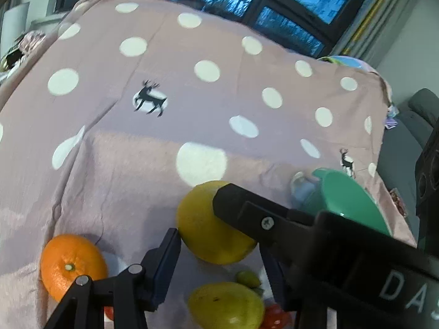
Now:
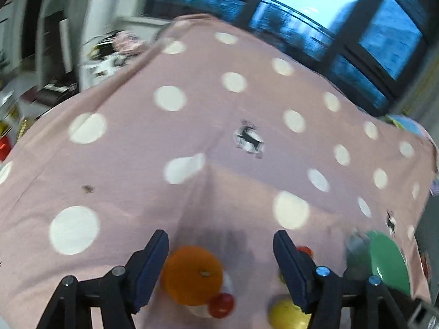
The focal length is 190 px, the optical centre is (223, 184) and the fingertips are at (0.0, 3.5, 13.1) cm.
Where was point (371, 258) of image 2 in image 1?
[326, 201]
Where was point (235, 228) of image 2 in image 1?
[125, 201]
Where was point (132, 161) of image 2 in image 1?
[25, 158]
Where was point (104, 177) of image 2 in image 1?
[1, 184]
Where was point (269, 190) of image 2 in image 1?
[168, 146]
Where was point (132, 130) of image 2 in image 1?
[26, 126]
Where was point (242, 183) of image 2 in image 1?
[130, 146]
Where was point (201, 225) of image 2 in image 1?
[83, 206]
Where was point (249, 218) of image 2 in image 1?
[144, 184]
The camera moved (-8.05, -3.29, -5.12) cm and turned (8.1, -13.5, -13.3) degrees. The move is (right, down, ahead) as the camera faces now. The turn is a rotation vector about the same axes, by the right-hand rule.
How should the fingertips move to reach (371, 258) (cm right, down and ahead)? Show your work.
In image 1: (326, 201)
Lens distortion: too large to triangulate
Depth by eye ≈ 21.3 cm
Right of the camera ≈ 23.2 cm
Down from the camera ≈ 11.4 cm
Offset = (right, down, depth) − fingertips = (23.2, 11.4, 21.3) − (0.0, 3.5, 13.1) = (23.2, 7.9, 8.2) cm
Between the fingers? no
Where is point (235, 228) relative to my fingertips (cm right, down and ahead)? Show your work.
In image 1: (125, 201)
Lens distortion: too large to triangulate
Depth by eye ≈ 25.5 cm
Right of the camera = (x − centre x) × depth / focal length = (235 − 223) × 25.5 / 190 = 1.6 cm
Down from the camera = (y − centre y) × depth / focal length = (228 − 184) × 25.5 / 190 = 5.9 cm
Offset = (right, down, depth) − fingertips = (1.6, 5.9, 25.5) − (0.0, 3.5, 13.1) = (1.6, 2.4, 12.4) cm
Between the fingers? no
